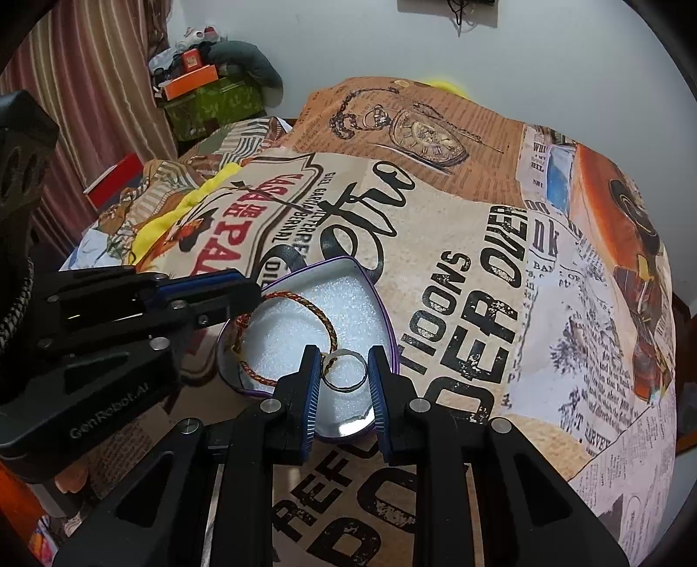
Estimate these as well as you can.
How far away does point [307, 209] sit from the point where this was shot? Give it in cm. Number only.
24
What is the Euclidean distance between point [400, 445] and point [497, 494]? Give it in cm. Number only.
3
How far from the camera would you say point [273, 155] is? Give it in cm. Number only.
35
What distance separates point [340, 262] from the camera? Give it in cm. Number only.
16
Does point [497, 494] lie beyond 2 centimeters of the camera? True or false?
True
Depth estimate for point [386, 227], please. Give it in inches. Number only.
9
